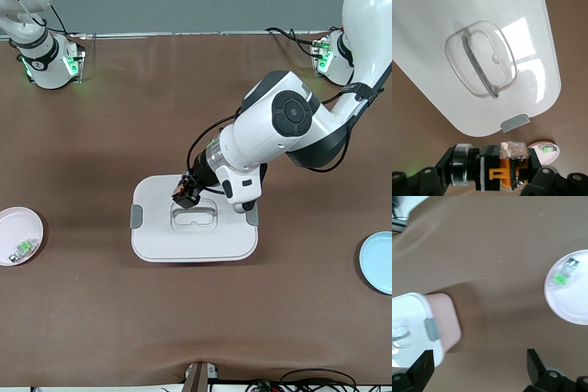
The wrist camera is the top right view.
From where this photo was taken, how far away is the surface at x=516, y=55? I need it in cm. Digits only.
25.7

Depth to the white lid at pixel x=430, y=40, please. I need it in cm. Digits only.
23.2

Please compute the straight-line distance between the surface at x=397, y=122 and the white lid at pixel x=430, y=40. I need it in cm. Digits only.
36.2

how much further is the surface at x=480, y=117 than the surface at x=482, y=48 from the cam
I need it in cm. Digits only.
8.0

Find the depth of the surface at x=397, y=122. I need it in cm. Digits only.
49.5

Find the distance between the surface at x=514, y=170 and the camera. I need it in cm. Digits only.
12.0

